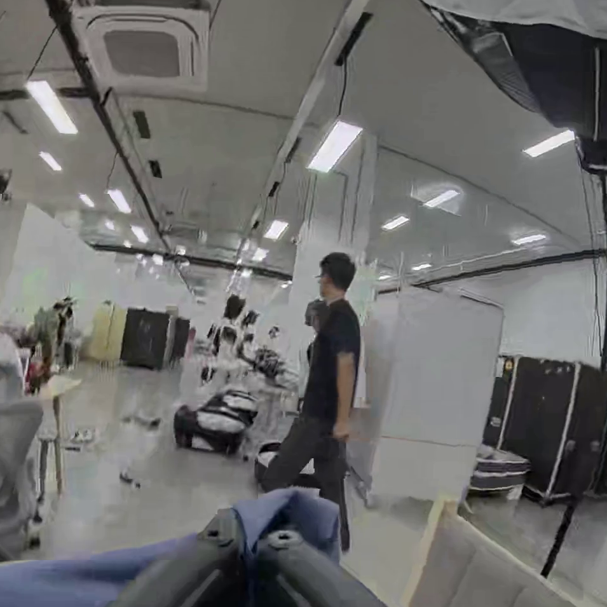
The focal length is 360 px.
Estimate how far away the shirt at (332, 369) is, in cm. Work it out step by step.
Real size ≈ 64.3 cm
Endpoints: (324, 419), (345, 299)
Apparent size = √((345 − 324)² + (419 − 299)²) = 122 px
Distance from the camera = focal length × real size / apparent size = 360 × 64.3 / 122 = 189.7 cm
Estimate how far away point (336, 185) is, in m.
5.436
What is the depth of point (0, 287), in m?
5.181
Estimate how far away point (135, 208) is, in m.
6.964
